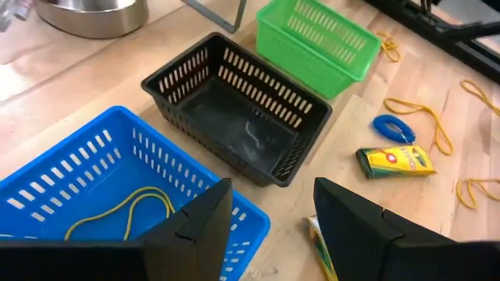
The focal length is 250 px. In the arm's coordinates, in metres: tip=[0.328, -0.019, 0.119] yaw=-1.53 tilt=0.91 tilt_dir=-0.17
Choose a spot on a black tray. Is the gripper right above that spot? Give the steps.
Black tray: at (226, 97)
Spot straight below the gripper: (223, 240)
Gap right in the picture ≈ -0.006 m
Gap up in the picture ≈ 0.160 m
Picture right, in the arm's axes = (cos(yaw), sin(yaw)) = (cos(-1.53), sin(-1.53)) = (0.041, -0.999)
Picture up, in the arm's axes = (-sin(yaw), cos(yaw)) = (0.999, 0.041)
Move = gap right · picture right + gap up · picture up = -0.006 · (0.041, -0.999) + 0.160 · (0.999, 0.041) = (0.160, 0.013) m
New position = tip + move = (0.328, -0.019) + (0.160, 0.013) = (0.488, -0.006) m
Length of the move = √(0.160² + 0.013²) = 0.161 m
Lined up (within 0.02 m)? 0.161 ≥ 0.02, so no
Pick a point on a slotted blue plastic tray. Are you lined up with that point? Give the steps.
Slotted blue plastic tray: at (115, 158)
Spot straight below the gripper: (223, 240)
Gap right in the picture ≈ -0.103 m
Gap up in the picture ≈ 0.062 m
Picture right, in the arm's axes = (cos(yaw), sin(yaw)) = (cos(-1.53), sin(-1.53)) = (0.041, -0.999)
Picture up, in the arm's axes = (-sin(yaw), cos(yaw)) = (0.999, 0.041)
Move = gap right · picture right + gap up · picture up = -0.103 · (0.041, -0.999) + 0.062 · (0.999, 0.041) = (0.058, 0.105) m
New position = tip + move = (0.328, -0.019) + (0.058, 0.105) = (0.386, 0.086) m
Length of the move = √(0.058² + 0.105²) = 0.120 m
Lined up (within 0.02 m)? 0.120 ≥ 0.02, so no
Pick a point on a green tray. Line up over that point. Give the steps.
Green tray: at (326, 49)
Spot straight below the gripper: (223, 240)
Gap right in the picture ≈ 0.142 m
Gap up in the picture ≈ 0.284 m
Picture right, in the arm's axes = (cos(yaw), sin(yaw)) = (cos(-1.53), sin(-1.53)) = (0.041, -0.999)
Picture up, in the arm's axes = (-sin(yaw), cos(yaw)) = (0.999, 0.041)
Move = gap right · picture right + gap up · picture up = 0.142 · (0.041, -0.999) + 0.284 · (0.999, 0.041) = (0.290, -0.130) m
New position = tip + move = (0.328, -0.019) + (0.290, -0.130) = (0.618, -0.149) m
Length of the move = √(0.290² + (-0.130)²) = 0.318 m
Already lined up (within 0.02 m)? 0.318 ≥ 0.02, so no
